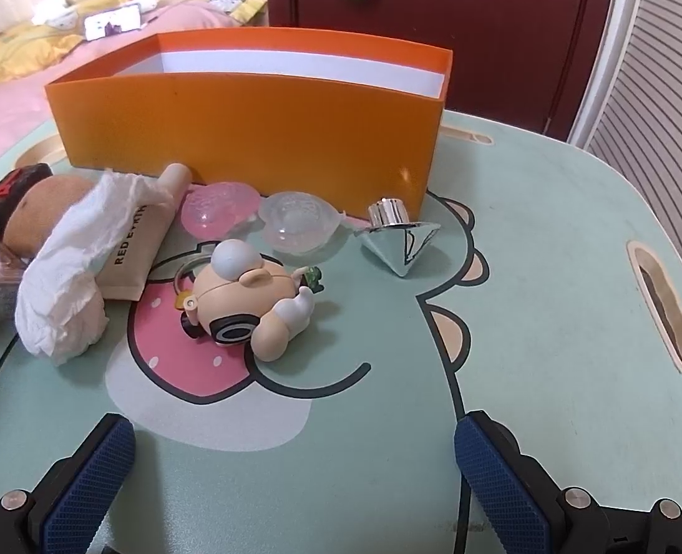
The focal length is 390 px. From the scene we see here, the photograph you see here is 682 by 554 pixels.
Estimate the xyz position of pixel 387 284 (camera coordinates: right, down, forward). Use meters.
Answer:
(0.020, 0.003, 0.161)

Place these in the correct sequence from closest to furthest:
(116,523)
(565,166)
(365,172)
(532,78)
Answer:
(116,523)
(365,172)
(565,166)
(532,78)

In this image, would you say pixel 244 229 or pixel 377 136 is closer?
pixel 377 136

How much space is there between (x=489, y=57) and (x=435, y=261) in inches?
33.60

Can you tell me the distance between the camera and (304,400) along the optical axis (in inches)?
4.77

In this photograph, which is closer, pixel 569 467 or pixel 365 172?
pixel 569 467

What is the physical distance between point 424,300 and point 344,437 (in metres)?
0.07

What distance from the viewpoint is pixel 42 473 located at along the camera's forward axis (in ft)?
0.29

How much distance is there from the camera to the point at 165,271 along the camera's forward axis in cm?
15.6

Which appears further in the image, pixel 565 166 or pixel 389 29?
pixel 389 29

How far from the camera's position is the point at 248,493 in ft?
0.32

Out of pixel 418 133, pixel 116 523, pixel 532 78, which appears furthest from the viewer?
pixel 532 78

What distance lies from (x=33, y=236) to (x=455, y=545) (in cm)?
20.8

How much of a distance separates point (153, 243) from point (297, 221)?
0.06 meters

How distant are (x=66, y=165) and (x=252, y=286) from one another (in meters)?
0.22

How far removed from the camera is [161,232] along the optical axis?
0.16 m

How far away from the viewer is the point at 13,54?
22.23 inches

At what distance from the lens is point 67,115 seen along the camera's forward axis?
0.18m

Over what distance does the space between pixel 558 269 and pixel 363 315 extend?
0.11m

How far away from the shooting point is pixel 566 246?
7.58 inches

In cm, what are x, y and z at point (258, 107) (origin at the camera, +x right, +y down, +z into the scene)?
(-3.5, -7.6, 15.7)

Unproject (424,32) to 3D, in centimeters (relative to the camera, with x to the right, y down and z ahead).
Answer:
(21.4, -57.8, 76.5)

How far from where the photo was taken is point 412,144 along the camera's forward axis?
15.2cm
